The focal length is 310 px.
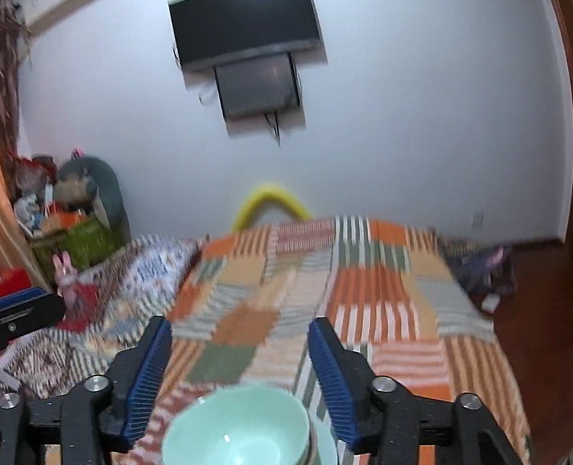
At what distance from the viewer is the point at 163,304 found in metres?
0.797

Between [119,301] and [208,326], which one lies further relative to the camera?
[119,301]

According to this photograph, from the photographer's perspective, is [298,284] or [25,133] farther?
[25,133]

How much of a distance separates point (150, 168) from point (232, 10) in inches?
39.72

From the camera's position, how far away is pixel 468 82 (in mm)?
1349

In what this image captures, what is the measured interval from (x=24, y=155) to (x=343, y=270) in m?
2.267

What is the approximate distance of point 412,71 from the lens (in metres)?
1.367

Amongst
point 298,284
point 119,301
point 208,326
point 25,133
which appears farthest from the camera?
point 25,133

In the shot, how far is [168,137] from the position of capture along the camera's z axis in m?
1.585

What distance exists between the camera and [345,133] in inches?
60.07

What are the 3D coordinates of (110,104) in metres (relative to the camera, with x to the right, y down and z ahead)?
(-1.016, -0.794, 1.515)

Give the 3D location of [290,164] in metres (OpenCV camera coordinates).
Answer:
(0.026, -0.360, 1.607)

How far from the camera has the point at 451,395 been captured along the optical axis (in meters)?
0.321

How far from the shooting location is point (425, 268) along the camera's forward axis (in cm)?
72.9

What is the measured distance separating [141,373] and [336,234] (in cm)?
83.2

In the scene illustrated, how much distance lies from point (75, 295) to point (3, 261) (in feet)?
2.792

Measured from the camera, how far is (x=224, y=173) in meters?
1.645

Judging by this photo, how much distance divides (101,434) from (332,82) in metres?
1.623

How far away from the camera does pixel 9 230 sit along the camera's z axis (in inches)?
48.76

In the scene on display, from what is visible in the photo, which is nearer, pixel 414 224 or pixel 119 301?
pixel 119 301

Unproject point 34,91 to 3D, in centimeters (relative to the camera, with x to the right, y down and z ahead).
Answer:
(-170.9, -105.3, 146.3)

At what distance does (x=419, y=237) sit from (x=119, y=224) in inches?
62.89

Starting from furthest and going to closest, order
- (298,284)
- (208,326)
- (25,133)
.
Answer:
(25,133) > (298,284) > (208,326)
